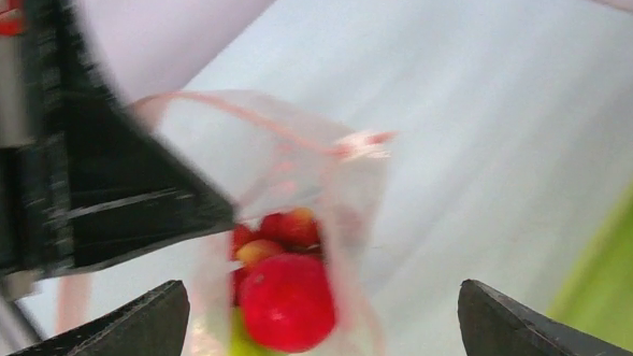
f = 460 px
Q1. How far apart sideways are the gripper tips and the round red toy fruit @ (287,297), and in what direction?
A: 0.025 m to the left B: 0.025 m to the right
A1. A

Q2. How far forward must the end effector still travel before its fingertips draw even with the round red toy fruit @ (287,297)?
A: 0.091 m B: 0.037 m C: 0.058 m
A2. A

